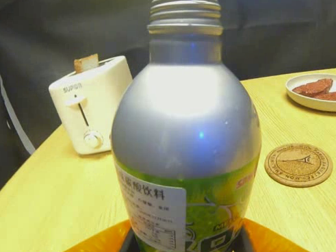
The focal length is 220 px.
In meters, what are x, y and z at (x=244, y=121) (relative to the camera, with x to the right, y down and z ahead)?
(0.027, -0.002, 0.075)

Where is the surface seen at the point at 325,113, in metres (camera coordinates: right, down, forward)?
(0.287, -0.030, 0.339)

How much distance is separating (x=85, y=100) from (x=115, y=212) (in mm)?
185

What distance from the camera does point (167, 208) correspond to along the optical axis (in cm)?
8.0

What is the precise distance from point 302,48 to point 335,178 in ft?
2.023

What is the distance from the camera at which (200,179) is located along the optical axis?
72mm

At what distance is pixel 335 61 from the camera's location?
63.0 cm

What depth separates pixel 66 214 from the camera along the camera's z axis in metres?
0.247

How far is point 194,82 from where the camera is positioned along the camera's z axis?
0.074 meters

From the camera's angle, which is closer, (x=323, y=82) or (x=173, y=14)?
(x=173, y=14)

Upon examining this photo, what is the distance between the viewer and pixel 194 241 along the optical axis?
89 mm

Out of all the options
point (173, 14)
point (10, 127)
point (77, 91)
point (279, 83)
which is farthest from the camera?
point (10, 127)

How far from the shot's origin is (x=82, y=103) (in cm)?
31.5

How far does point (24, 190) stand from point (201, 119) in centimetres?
37.8

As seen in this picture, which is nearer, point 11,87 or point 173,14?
point 173,14

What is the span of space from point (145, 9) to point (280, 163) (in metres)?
0.576

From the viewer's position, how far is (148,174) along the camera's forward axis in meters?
0.075
